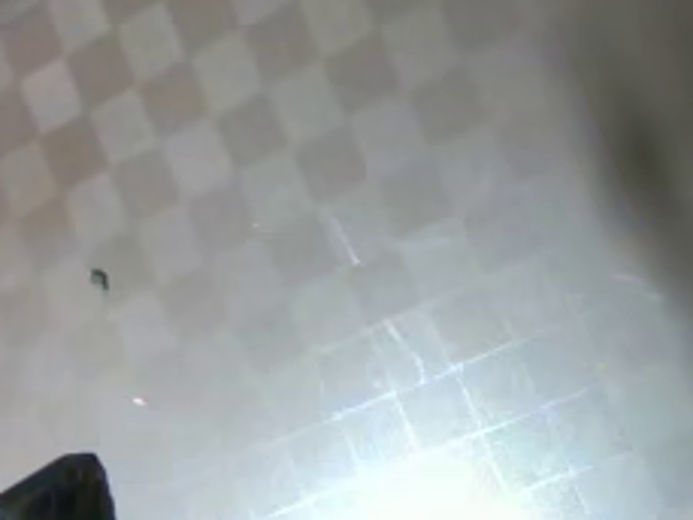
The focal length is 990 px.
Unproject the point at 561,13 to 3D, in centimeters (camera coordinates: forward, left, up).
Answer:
(16.7, -3.8, 4.3)

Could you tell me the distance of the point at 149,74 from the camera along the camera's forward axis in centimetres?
20.3

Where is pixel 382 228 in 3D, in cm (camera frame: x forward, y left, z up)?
(18.5, -0.7, 0.6)

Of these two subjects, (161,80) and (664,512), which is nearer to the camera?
(664,512)

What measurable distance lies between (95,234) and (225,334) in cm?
3.5

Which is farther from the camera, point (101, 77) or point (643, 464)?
point (101, 77)

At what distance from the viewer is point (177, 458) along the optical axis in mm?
209

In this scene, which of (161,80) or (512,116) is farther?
(161,80)

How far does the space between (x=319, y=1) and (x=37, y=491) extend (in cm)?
11.3

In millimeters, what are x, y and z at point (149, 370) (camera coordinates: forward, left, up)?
(210, 37, -21)

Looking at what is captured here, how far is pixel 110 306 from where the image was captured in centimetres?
21.2

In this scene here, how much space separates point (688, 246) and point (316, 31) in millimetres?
80

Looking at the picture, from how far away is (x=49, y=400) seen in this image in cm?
22.0

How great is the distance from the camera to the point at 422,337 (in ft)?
0.604

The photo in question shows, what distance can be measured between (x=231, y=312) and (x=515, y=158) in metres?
0.065

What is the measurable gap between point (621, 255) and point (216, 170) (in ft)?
0.265

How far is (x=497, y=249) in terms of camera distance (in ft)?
0.578

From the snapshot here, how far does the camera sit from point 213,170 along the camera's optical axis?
0.653 ft

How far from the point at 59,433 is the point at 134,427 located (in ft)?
0.060

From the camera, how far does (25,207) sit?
0.716 ft

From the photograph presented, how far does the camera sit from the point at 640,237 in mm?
165
